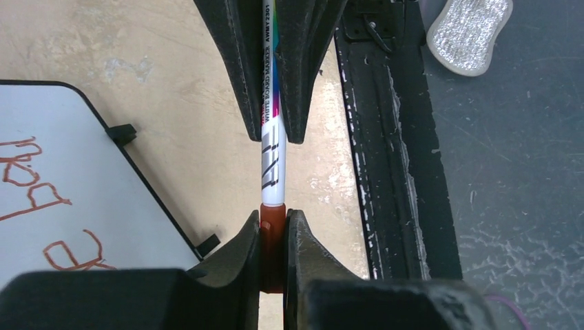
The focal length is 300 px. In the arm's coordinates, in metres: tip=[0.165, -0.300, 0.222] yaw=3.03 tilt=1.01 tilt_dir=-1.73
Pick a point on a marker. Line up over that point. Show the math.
Marker: at (273, 209)
Going straight down, the gripper lands at: (280, 217)
Gap right in the picture: about -0.003 m
Gap up in the picture: about 0.004 m
Picture right, in the arm's axes = (cos(yaw), sin(yaw)) = (cos(3.03), sin(3.03)) = (-0.994, 0.111)
Picture up, in the arm's axes = (-sin(yaw), cos(yaw)) = (-0.111, -0.994)
Move = gap right * picture right + gap up * picture up = -0.003 * (-0.994, 0.111) + 0.004 * (-0.111, -0.994) = (0.003, -0.004) m
New position = tip + move = (0.165, -0.300) + (0.003, -0.004) = (0.168, -0.304) m
Length of the move = sqrt(0.003^2 + (-0.004)^2) = 0.005 m
Lined up already (within 0.02 m)? 0.005 < 0.02, so yes
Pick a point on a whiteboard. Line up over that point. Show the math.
Whiteboard: at (86, 221)
Going straight down, the gripper lands at: (280, 217)
Gap right in the picture: about -0.162 m
Gap up in the picture: about -0.003 m
Picture right, in the arm's axes = (cos(yaw), sin(yaw)) = (cos(3.03), sin(3.03)) = (-0.994, 0.111)
Picture up, in the arm's axes = (-sin(yaw), cos(yaw)) = (-0.111, -0.994)
Move = gap right * picture right + gap up * picture up = -0.162 * (-0.994, 0.111) + (-0.003) * (-0.111, -0.994) = (0.161, -0.015) m
New position = tip + move = (0.165, -0.300) + (0.161, -0.015) = (0.326, -0.315) m
Length of the move = sqrt(0.161^2 + (-0.015)^2) = 0.162 m
Lined up already (within 0.02 m)? 0.162 >= 0.02, so no
